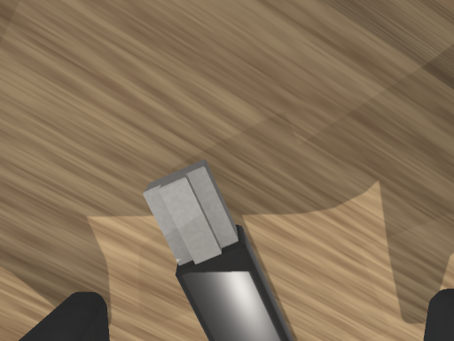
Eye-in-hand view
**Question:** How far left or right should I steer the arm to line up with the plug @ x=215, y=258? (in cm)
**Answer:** Left 1.0cm

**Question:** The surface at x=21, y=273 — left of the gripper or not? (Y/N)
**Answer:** Y

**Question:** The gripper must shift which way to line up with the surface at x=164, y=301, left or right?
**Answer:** Left

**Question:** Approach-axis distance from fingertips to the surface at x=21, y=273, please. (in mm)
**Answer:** 7mm

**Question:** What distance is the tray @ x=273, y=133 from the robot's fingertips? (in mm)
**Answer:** 38mm

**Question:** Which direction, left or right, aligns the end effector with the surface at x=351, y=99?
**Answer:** Right

